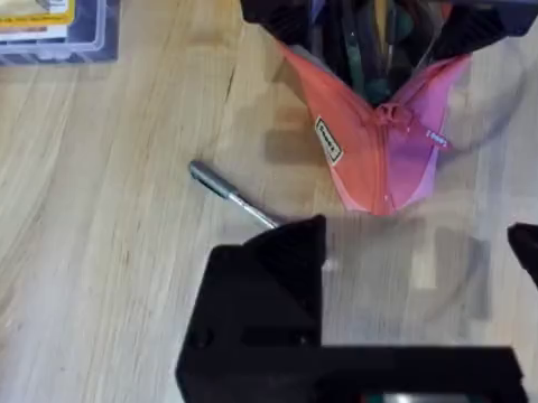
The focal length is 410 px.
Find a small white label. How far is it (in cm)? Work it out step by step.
Pixel: (333, 150)
Edges: (315, 122), (339, 160)
Size in pixels = √((339 - 315)² + (160 - 122)²) = 45 px
Actual size ≈ 3.4 cm
Depth = focal length × actual size / size in pixels = 410 × 3.4 / 45 = 31.0 cm
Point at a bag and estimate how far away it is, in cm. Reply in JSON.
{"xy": [382, 141], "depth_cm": 27.1}
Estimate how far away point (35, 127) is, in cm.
36.4
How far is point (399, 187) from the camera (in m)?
0.292
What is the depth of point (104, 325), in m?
0.338
